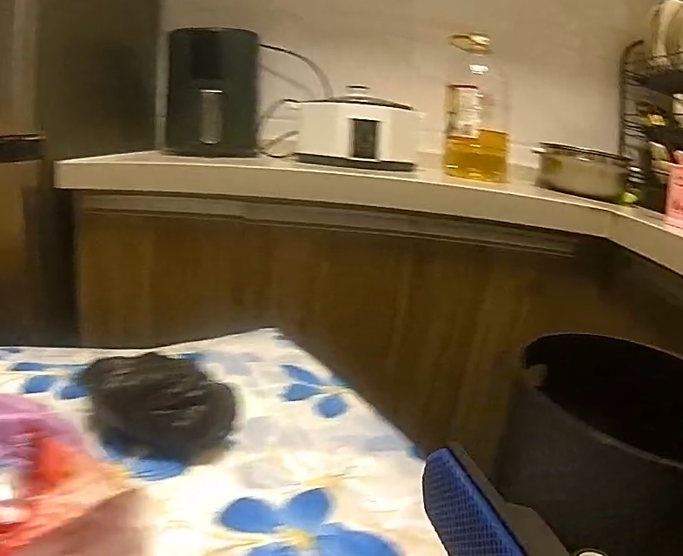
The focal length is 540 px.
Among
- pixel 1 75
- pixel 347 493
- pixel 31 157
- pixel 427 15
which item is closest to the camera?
pixel 347 493

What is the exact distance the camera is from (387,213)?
87.9 cm

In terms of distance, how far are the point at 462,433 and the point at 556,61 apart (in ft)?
3.339

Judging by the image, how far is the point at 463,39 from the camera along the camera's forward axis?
1.135 meters

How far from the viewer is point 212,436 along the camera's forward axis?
12.64 inches

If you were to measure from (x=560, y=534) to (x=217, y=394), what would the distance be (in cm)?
24.1

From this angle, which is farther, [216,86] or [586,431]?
[216,86]

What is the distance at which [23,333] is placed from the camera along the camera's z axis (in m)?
0.795

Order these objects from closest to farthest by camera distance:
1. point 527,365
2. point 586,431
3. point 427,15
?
point 586,431 < point 527,365 < point 427,15

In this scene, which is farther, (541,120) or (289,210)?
(541,120)

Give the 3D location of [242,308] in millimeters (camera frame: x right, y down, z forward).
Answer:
(-170, 52, 915)

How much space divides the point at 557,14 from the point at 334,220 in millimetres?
999

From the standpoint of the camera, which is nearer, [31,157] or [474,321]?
[31,157]

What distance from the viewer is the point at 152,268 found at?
0.897 metres

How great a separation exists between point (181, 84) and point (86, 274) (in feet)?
1.583

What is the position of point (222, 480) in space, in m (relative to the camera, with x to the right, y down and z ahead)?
(-0.069, 0.124, 0.306)

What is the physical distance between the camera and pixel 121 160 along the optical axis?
0.888 meters

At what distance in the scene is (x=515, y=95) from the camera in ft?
4.441

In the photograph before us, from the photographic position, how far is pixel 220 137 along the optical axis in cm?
110.4

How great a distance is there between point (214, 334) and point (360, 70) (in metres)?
0.807

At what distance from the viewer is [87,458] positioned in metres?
0.205

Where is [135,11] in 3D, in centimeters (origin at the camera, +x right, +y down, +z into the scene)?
(-45.6, -65.3, 111.3)

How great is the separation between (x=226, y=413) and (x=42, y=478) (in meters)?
0.157
